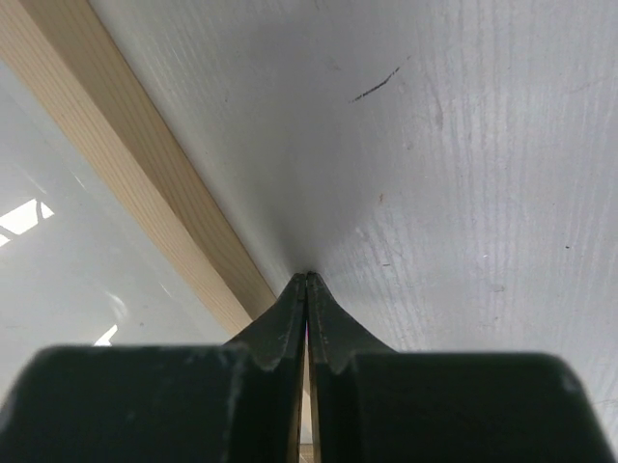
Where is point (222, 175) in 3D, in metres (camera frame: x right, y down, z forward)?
(-0.029, -0.020, 0.123)

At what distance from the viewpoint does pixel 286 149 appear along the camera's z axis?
114mm

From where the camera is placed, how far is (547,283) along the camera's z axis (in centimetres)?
13.5

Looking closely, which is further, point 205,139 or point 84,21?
point 205,139

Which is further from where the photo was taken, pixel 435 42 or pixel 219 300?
pixel 219 300

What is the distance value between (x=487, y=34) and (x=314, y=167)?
0.185 ft

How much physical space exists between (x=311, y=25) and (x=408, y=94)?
3.0cm

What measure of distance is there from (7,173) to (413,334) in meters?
0.171

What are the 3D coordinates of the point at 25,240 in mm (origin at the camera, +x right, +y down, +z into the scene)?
(-121, 2, 158)

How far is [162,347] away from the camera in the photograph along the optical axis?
0.111 ft

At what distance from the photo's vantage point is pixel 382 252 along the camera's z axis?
0.136 metres

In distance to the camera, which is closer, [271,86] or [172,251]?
[271,86]

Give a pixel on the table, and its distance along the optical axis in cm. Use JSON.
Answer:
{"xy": [502, 213], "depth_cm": 11.9}

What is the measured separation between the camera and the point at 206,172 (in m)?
0.123

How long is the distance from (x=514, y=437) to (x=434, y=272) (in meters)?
0.115

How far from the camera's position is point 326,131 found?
109 millimetres

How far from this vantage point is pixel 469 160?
0.357ft

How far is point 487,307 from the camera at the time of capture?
148mm
